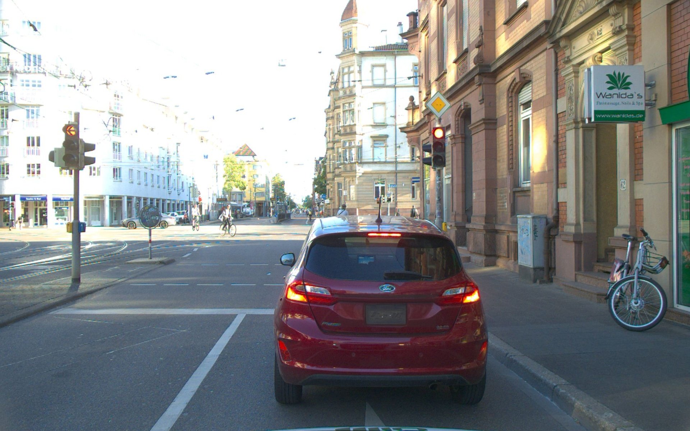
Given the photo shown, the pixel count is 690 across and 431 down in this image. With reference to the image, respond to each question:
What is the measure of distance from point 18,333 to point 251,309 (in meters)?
3.18

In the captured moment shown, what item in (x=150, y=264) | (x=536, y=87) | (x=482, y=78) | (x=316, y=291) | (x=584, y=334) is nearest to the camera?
(x=316, y=291)

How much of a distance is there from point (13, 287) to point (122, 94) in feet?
205

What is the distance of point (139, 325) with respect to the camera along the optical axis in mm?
7658

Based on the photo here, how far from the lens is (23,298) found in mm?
9580

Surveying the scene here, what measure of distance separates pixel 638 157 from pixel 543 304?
8.20 feet

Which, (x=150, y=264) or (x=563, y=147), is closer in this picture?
(x=563, y=147)

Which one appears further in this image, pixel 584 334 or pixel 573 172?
pixel 573 172

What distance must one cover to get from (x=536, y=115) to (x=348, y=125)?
169 ft

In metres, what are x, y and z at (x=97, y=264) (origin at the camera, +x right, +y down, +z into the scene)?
(-6.95, 1.37, 15.92)

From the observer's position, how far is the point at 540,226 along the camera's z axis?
11.3m

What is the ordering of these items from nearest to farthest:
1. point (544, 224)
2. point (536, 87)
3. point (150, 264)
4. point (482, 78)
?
point (544, 224) < point (536, 87) < point (482, 78) < point (150, 264)

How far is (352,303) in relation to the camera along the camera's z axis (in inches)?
164

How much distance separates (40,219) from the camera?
64.3 m

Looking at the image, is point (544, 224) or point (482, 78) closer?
point (544, 224)

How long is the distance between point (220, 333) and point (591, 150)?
6982mm

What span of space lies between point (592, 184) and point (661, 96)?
270cm

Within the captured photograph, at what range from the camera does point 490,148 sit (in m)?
14.6

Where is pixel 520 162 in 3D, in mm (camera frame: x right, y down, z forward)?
(3990, -1114, 13660)

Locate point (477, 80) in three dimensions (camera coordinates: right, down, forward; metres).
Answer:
(3.24, -3.18, 14.77)

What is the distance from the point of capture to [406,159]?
62.5 metres

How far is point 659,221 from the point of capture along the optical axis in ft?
25.4

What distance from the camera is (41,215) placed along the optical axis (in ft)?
211
